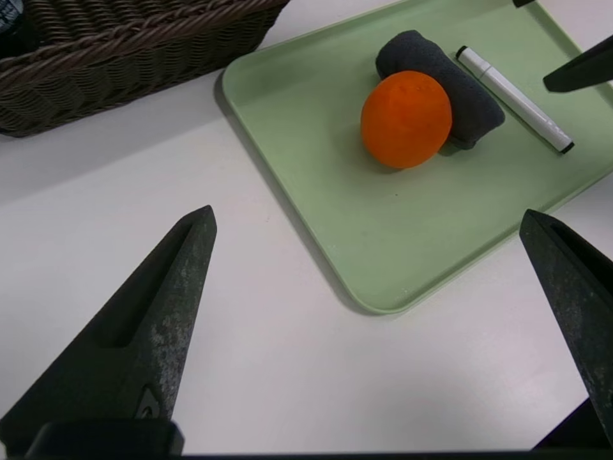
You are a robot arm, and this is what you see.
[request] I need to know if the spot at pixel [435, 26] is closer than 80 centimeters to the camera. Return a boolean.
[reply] true
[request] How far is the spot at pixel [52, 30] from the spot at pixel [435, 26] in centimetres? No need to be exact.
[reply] 37 centimeters
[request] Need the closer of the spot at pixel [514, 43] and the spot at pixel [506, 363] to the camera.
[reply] the spot at pixel [506, 363]
